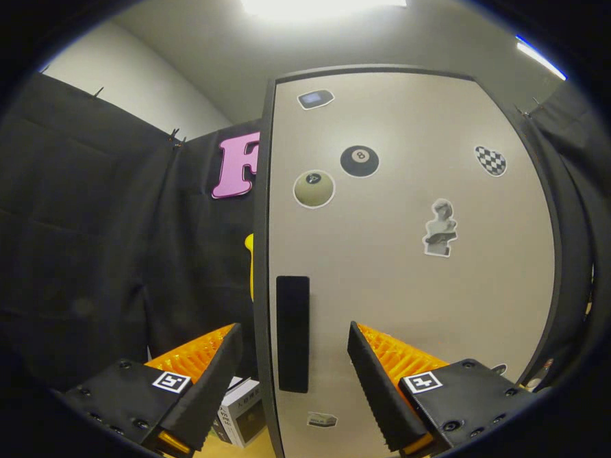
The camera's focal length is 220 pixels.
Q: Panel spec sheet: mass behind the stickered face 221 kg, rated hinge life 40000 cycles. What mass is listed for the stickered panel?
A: 221 kg
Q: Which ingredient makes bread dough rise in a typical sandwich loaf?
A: Yeast
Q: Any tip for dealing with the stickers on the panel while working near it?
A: Keep the fingertips from scraping across them so the edges don't peel.
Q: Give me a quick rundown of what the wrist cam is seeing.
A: A large pale grey panel with a dark border and a black vertical strip fills the middle of the view, with several stickers scattered on it. Black curtains hang around it, with a pink letter F on the left and a bright light overhead. Two orange-padded gripper fingers reach in from the bottom.
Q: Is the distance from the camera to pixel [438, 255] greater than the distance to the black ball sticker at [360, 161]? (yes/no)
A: No
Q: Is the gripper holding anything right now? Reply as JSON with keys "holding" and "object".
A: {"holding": false, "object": null}
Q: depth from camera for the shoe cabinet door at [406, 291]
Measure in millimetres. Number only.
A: 181
